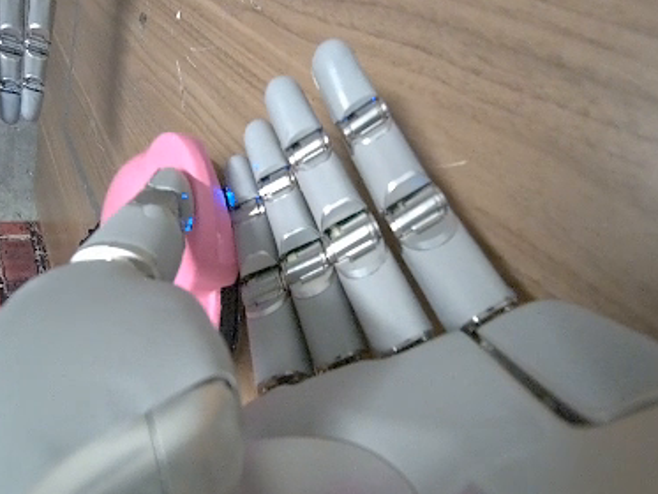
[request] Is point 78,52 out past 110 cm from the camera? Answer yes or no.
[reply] No.
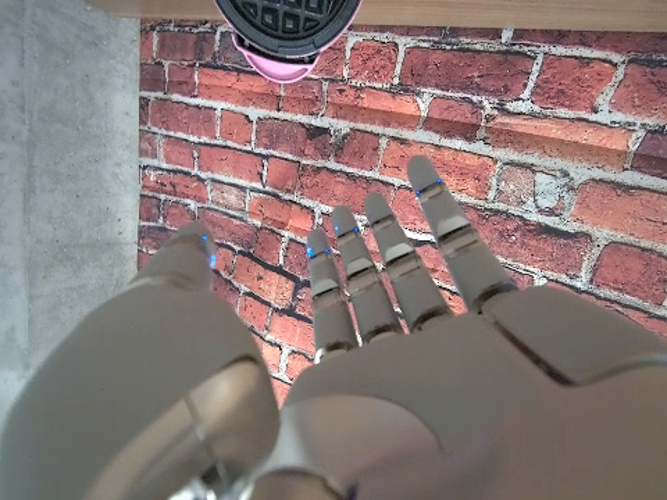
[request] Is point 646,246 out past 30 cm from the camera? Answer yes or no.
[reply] Yes.
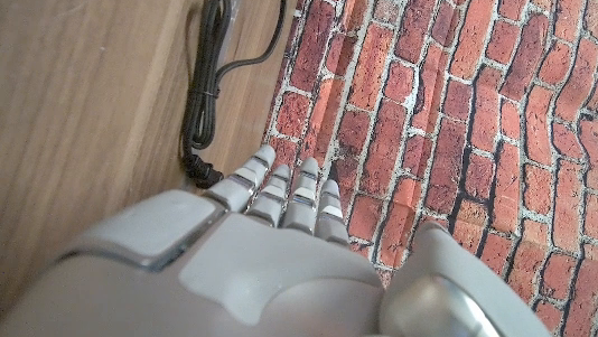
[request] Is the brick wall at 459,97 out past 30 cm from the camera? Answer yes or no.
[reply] Yes.
